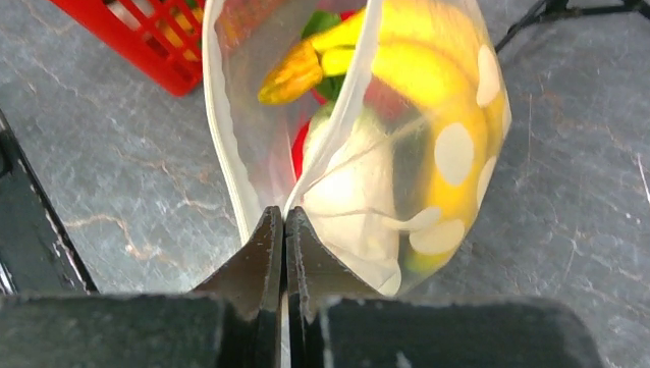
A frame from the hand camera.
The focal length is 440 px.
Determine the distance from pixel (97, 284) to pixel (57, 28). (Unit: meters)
0.306 meters

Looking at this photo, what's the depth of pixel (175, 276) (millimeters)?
374 millimeters

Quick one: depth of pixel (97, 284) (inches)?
15.0 inches

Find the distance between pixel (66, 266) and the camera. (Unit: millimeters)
388 millimeters

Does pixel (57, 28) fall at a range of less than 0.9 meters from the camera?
Yes

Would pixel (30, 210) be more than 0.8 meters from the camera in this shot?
No

